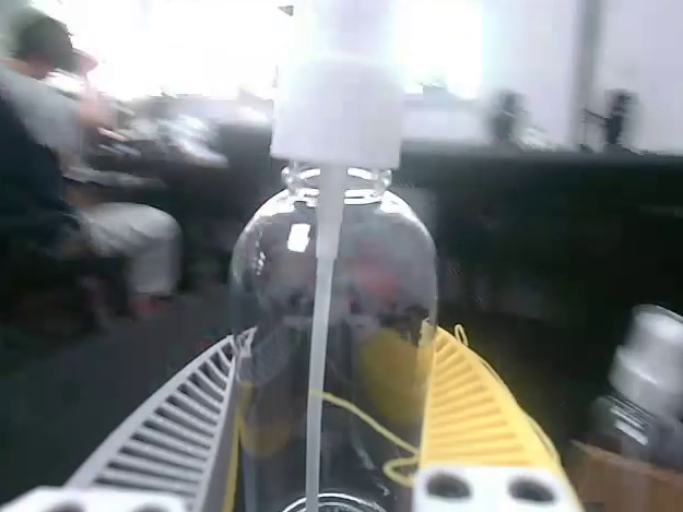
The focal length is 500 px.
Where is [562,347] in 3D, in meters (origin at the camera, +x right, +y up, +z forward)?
(0.226, -0.094, 0.518)

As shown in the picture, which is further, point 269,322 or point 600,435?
point 600,435

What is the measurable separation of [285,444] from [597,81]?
187.3cm

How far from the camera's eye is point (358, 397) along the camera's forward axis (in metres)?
0.093

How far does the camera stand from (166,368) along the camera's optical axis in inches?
18.00

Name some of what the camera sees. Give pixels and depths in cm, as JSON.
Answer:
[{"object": "capped bottle", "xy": [339, 270], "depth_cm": 8.8}]

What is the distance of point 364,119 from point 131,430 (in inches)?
2.62

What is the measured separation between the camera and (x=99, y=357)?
0.471m

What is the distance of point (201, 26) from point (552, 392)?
254.7cm

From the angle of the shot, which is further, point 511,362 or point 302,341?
point 511,362

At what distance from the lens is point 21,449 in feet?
1.141

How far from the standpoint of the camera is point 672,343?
0.211 m

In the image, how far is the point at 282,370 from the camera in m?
0.093

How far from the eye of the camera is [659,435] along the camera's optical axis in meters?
0.225

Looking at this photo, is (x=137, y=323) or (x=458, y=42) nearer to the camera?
(x=137, y=323)

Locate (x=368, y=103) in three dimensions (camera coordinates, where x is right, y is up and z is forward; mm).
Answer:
(4, 25, 81)

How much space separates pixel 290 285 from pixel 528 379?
1.377ft

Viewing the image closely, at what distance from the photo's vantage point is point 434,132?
80.40 inches
